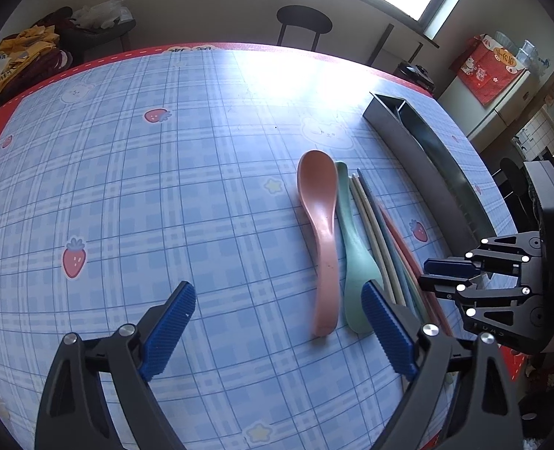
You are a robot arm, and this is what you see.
Could you work out the distance between the pink spoon near (322, 237) and the green spoon near (353, 266)?
=> About 3.4 centimeters
Compare the point at (470, 171) with the pink spoon near (322, 237): which one is closer to the camera?
=> The pink spoon near (322, 237)
The point at (181, 93) or the green spoon near (353, 266), which one's closer?
=> The green spoon near (353, 266)
How far back from the lens is the point at (95, 182)?
=> About 14.6 centimeters
